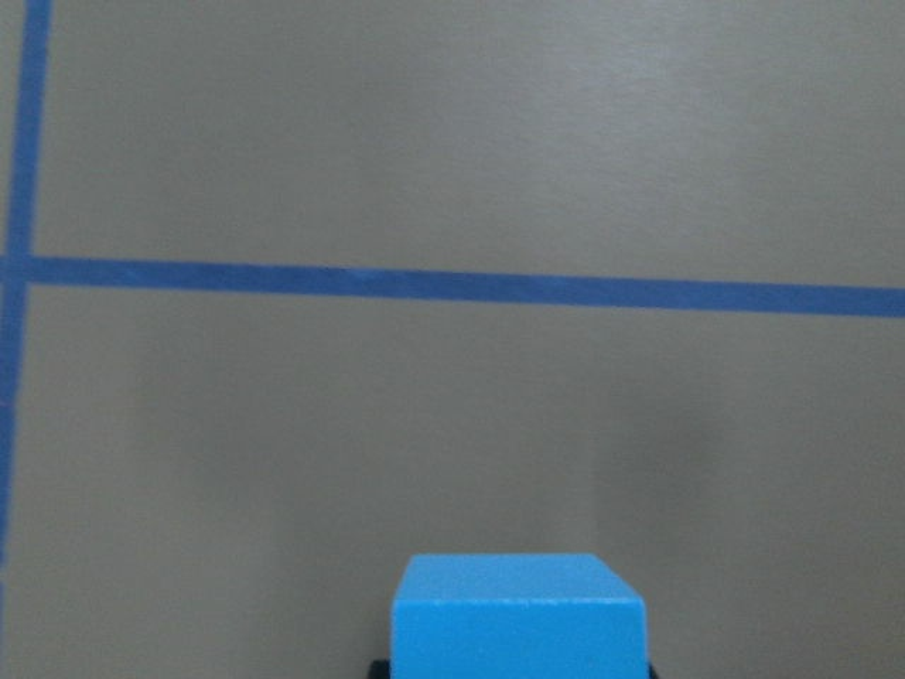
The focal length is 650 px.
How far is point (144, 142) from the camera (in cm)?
23.9
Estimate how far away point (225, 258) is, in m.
0.233
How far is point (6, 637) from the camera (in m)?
0.220
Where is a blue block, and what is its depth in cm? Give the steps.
Position in the image: (475, 616)
Edge pixels: (393, 616), (644, 616)
Size in the image = 644 - 393 = 251 px
Physical size: about 5.1 cm
Depth = focal length * physical size / size in the image = 650 * 5.1 / 251 = 13.2 cm
